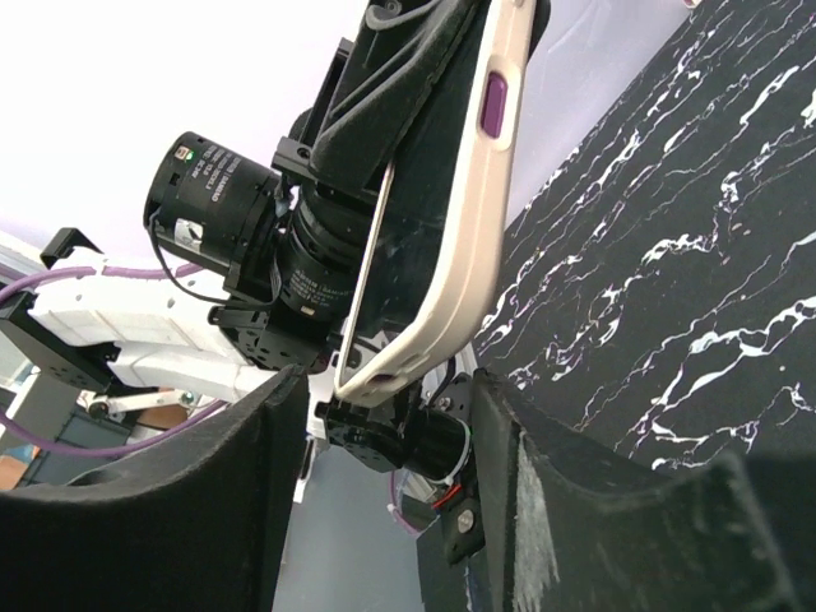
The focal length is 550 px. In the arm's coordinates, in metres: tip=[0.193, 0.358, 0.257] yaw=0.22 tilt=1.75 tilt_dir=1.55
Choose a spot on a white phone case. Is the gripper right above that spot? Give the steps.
White phone case: pixel (444, 328)
Spot straight below the gripper: (387, 377)
Offset right in the picture ≈ 0.031 m
Offset up in the picture ≈ -0.020 m (measured in the arm's xy plane; from this camera angle, the point appears above the landing spot)
Picture right, in the arm's axes = (cos(yaw), sin(yaw)) = (cos(0.22), sin(0.22)) = (0.976, 0.218)
Picture up, in the arm's axes = (-sin(yaw), cos(yaw)) = (-0.218, 0.976)
Move = offset right × picture right + offset up × picture up = 0.031 × (0.976, 0.218) + (-0.020) × (-0.218, 0.976) = (0.035, -0.013) m
Goal = tip + move = (0.193, 0.358) + (0.035, -0.013) = (0.228, 0.345) m
Distance to move = √(0.035² + (-0.013)²) = 0.037 m
Lined up (within 0.02 m)? 0.037 ≥ 0.02, so no
